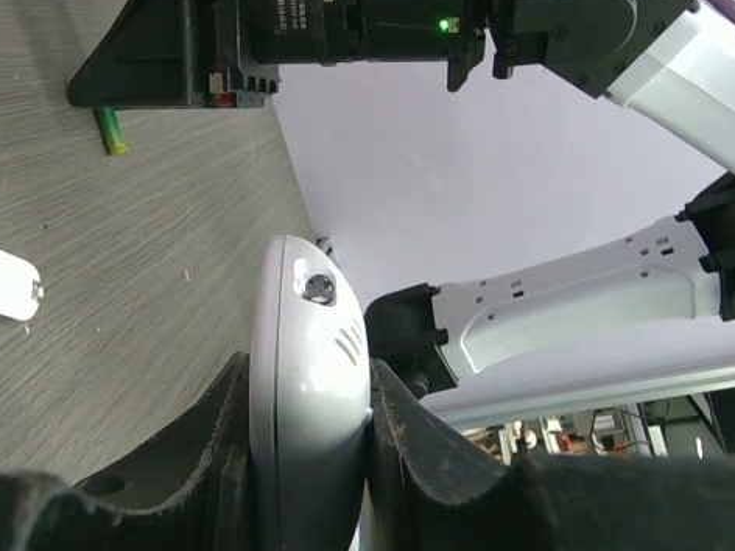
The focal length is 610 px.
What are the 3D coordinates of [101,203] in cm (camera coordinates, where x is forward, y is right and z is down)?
(32.6, -14.5, -4.0)

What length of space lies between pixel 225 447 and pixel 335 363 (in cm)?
2.1

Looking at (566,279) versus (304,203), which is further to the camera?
(304,203)

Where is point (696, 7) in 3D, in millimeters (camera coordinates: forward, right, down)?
(293, 151, -123)

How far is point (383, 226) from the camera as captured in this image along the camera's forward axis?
31.17 inches

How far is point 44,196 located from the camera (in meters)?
0.281

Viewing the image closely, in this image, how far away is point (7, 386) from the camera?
0.233 meters

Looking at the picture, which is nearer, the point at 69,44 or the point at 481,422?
the point at 69,44

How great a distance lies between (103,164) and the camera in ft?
1.105

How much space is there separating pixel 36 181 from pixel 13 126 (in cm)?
2.6

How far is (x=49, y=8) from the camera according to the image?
31.9 centimetres

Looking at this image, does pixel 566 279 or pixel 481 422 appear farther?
pixel 481 422

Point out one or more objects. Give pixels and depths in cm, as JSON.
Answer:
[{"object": "remote control", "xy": [301, 322], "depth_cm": 9.3}]

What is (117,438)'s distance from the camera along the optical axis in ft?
0.964

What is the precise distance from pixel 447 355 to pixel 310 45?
26.0 cm

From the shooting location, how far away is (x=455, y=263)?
0.806 meters

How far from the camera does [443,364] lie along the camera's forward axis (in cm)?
47.3

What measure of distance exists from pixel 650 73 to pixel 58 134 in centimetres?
29.7
